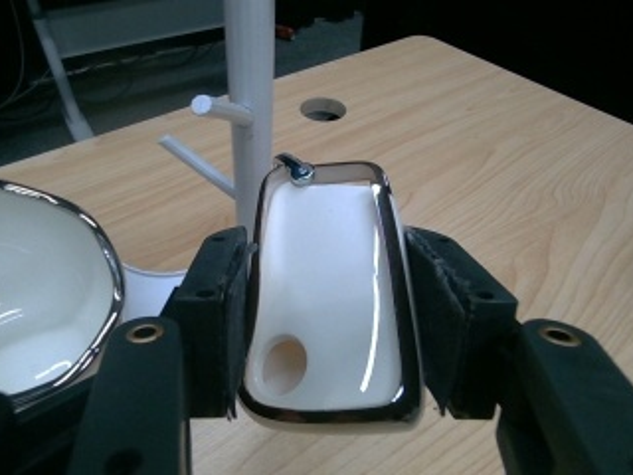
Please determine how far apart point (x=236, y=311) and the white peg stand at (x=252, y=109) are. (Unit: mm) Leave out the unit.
126
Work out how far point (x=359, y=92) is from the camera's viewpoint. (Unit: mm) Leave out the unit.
497
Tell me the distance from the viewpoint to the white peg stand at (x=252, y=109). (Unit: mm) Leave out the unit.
186
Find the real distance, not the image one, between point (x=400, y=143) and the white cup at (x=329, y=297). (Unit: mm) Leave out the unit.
363
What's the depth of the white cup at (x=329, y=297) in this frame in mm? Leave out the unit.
89
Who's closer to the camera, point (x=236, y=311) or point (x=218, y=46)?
point (x=236, y=311)
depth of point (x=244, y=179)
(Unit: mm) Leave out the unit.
209
